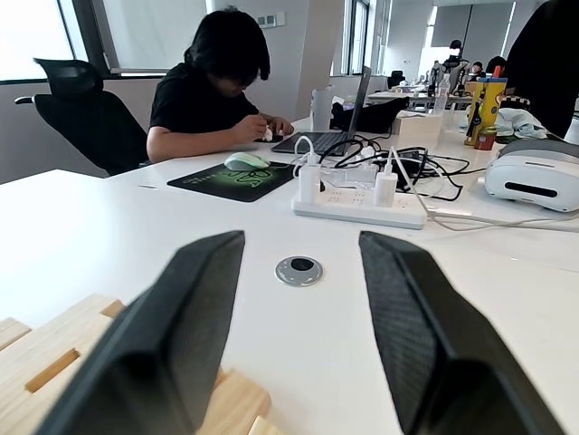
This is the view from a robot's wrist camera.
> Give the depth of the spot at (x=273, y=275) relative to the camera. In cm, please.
32.8 centimetres from the camera.
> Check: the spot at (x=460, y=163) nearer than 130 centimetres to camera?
yes
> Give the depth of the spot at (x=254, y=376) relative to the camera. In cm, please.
About 21.4 centimetres from the camera.
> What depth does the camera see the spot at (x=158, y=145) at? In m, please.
Somewhere near 0.832 metres.
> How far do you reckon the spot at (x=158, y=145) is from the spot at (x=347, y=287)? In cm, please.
roughly 77.5 centimetres
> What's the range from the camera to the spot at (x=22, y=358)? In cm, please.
Depth: 20.2 centimetres.
